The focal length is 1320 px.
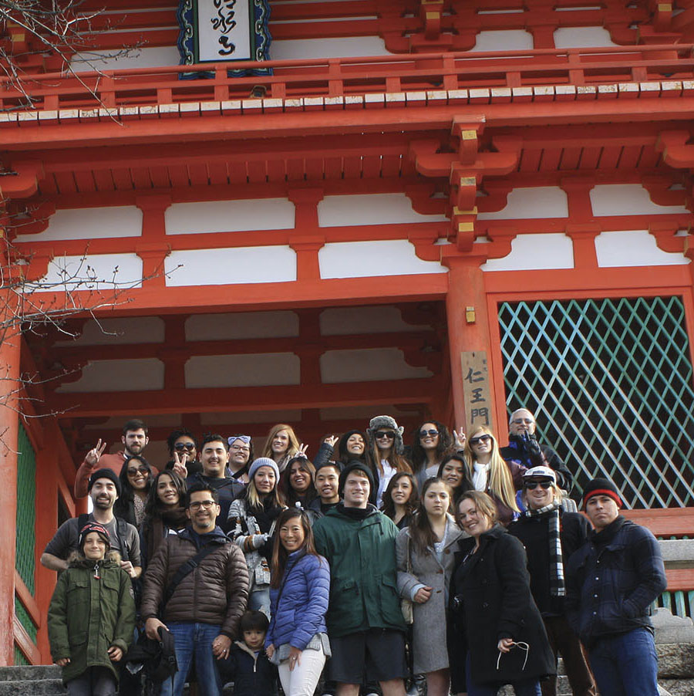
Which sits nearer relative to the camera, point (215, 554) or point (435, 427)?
point (215, 554)

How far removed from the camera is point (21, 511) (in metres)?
13.4

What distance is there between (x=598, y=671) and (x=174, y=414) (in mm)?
9255

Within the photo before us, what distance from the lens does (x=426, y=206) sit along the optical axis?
12516 millimetres

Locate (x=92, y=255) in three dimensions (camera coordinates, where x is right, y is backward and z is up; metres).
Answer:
(-2.41, -12.46, 0.88)

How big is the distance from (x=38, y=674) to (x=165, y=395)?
6.40 meters

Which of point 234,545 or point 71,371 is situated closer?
point 234,545

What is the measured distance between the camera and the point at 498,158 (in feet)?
39.5

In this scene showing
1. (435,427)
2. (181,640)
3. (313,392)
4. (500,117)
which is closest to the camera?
(181,640)

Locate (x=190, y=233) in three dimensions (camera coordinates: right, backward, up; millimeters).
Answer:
(-1490, -12516, 1087)

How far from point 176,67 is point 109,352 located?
3.67 m

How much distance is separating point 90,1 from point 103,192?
237 cm

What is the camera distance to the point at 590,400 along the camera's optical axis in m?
11.9

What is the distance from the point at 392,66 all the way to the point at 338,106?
1256mm

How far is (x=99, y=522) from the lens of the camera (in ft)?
27.3

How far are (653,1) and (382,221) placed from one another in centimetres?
375

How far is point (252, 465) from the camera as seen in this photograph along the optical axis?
864 cm

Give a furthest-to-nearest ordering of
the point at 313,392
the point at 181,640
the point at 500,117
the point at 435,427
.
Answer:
the point at 313,392 → the point at 500,117 → the point at 435,427 → the point at 181,640

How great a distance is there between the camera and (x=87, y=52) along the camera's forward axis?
42.0 ft

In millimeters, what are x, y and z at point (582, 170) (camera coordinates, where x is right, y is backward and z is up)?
(2250, -12586, 1697)

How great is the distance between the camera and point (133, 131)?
11.8 m

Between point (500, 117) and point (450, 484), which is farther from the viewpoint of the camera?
point (500, 117)

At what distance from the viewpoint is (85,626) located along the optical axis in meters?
7.52
